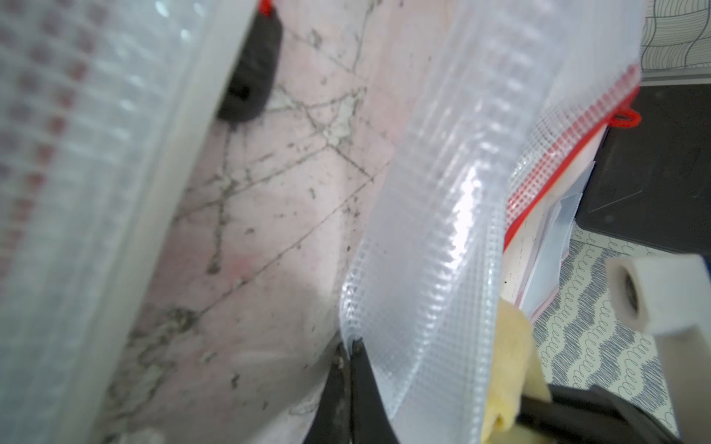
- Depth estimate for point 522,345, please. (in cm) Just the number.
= 12
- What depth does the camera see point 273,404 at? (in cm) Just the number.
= 8
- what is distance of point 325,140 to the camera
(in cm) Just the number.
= 6
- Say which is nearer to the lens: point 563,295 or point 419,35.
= point 419,35
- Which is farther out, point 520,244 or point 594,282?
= point 594,282
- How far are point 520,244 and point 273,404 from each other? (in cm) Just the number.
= 24
